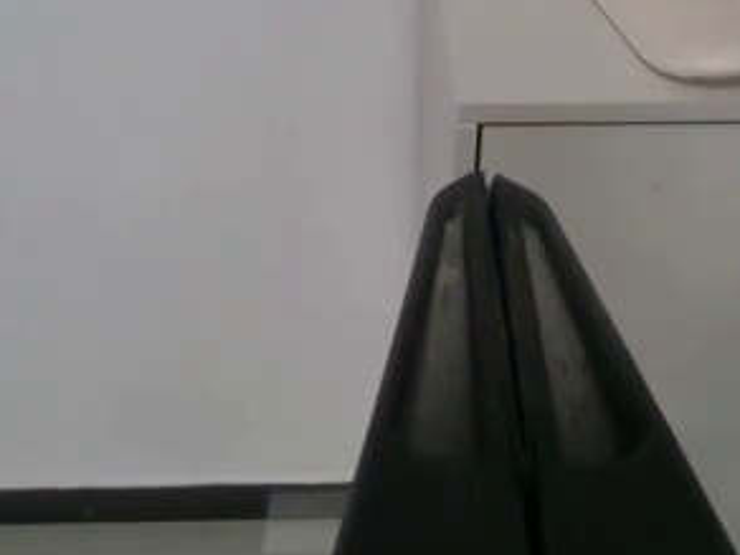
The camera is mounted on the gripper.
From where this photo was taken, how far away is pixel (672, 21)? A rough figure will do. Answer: approximately 35 cm
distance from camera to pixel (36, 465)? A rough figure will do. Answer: approximately 92 cm
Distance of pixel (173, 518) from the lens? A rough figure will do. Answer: approximately 98 cm
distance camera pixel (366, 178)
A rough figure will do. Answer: approximately 68 cm
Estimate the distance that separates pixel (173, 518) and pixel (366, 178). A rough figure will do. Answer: approximately 52 cm
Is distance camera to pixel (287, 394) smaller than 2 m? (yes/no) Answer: yes
